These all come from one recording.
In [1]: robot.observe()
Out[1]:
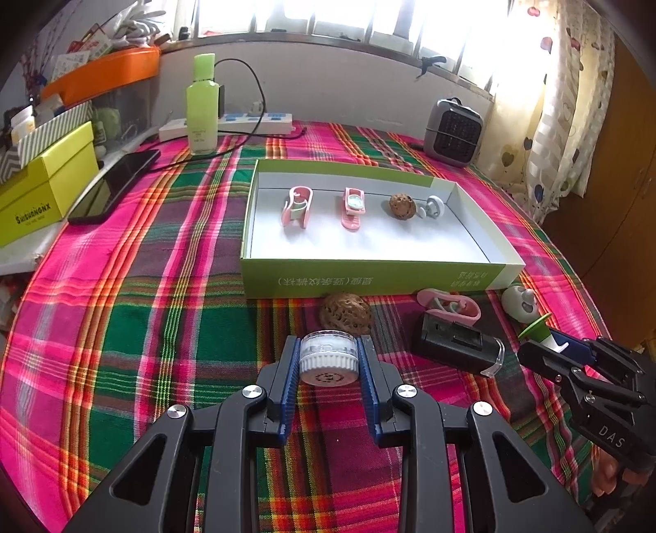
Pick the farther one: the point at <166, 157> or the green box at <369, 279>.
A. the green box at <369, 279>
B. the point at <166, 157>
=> B
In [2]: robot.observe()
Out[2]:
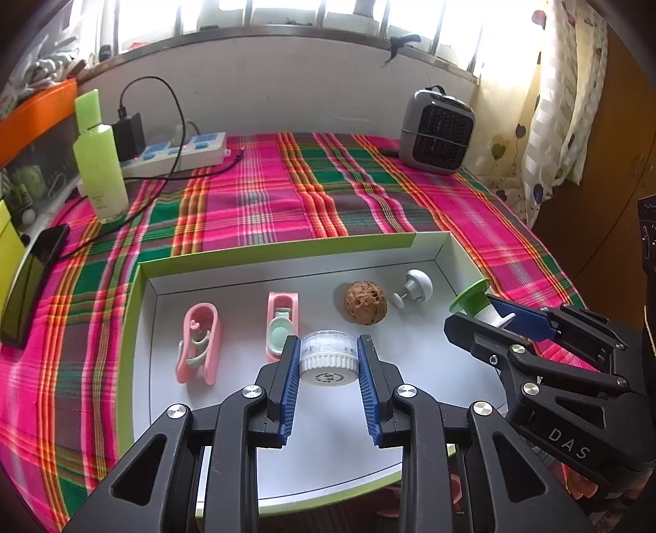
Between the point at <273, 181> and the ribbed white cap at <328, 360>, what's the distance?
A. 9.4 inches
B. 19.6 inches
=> A
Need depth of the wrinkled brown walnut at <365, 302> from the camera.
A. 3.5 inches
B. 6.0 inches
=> B
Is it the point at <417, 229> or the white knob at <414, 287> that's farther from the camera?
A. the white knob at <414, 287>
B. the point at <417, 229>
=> B
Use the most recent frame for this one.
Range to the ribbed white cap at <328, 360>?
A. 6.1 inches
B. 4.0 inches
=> B
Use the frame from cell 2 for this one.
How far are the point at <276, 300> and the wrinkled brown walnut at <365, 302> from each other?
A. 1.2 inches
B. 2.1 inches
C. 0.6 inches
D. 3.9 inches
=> B
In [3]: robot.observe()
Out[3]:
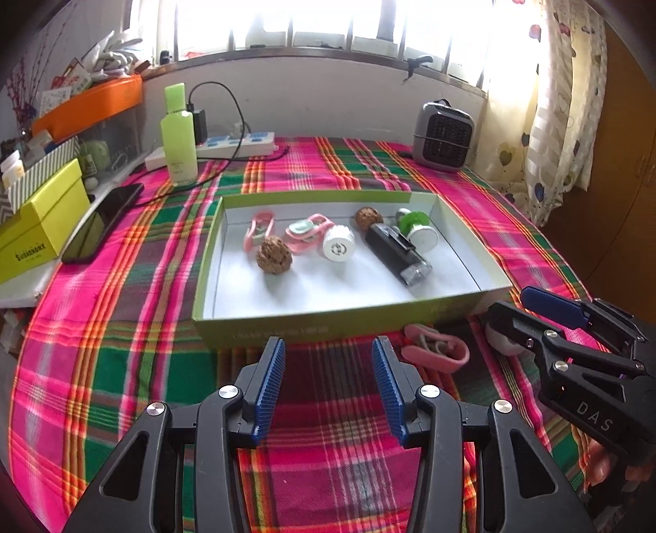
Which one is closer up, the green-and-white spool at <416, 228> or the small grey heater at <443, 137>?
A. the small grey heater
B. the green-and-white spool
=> B
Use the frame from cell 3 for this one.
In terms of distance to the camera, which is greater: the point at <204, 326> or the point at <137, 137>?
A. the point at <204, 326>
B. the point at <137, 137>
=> B
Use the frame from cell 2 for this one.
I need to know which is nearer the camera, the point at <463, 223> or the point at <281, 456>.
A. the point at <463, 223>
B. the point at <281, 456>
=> B
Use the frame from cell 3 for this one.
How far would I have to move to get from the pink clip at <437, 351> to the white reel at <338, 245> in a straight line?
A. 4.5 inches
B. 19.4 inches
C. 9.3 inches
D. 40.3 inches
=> A
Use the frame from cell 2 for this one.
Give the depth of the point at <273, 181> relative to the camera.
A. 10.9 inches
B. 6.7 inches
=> A
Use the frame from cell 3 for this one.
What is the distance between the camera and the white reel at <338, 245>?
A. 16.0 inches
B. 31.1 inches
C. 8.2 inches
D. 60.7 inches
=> C
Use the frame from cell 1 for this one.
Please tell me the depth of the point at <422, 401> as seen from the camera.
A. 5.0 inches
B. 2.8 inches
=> B
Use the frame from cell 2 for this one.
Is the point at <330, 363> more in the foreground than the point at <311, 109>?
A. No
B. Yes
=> B
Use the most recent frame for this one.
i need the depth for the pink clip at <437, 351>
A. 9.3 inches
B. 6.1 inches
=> B
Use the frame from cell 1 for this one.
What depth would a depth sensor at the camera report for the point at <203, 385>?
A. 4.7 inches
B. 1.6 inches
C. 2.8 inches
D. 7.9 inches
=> A
